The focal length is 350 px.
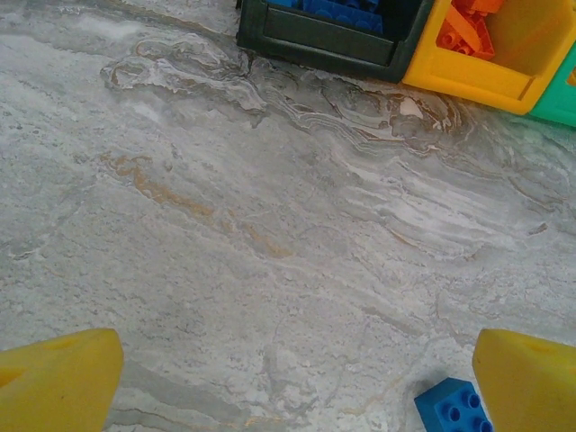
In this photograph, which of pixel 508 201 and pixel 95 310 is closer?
pixel 95 310

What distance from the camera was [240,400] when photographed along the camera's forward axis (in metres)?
0.190

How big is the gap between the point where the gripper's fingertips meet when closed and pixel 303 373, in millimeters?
125

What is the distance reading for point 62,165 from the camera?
19.6cm

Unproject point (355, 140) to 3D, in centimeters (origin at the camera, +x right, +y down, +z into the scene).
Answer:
(4.7, -5.6, 26.2)

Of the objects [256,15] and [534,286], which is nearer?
[256,15]

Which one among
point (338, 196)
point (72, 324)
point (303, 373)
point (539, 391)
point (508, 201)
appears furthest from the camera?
point (508, 201)

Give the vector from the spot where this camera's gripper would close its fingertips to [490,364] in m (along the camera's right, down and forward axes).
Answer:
(0.047, 0.001, -0.007)

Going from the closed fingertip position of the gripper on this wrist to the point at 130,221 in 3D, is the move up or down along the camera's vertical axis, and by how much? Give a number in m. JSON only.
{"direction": "up", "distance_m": 0.032}

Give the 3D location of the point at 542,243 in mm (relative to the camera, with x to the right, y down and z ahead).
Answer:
(208, 22, 291)

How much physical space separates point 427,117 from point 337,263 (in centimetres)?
15.2

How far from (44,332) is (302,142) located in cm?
18.5

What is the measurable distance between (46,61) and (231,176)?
5.09 inches

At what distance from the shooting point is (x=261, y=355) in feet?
0.657

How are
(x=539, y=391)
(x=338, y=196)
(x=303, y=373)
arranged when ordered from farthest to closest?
1. (x=338, y=196)
2. (x=303, y=373)
3. (x=539, y=391)

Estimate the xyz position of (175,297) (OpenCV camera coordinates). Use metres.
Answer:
(-0.064, 0.045, 0.195)

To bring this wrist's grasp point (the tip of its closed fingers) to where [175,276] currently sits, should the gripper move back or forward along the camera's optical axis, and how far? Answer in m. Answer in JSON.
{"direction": "forward", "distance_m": 0.105}

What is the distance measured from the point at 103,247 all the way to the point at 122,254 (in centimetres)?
1.0

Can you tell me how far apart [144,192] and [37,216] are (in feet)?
0.180

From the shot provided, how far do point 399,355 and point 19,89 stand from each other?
0.279 meters

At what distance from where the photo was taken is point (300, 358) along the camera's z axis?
206 millimetres

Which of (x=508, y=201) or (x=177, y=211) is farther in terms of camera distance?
(x=508, y=201)

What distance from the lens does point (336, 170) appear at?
250 millimetres

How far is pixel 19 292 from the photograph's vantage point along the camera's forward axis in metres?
0.174

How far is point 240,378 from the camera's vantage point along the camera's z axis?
7.61 inches

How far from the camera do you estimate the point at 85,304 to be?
7.12 inches

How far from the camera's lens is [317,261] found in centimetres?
22.6
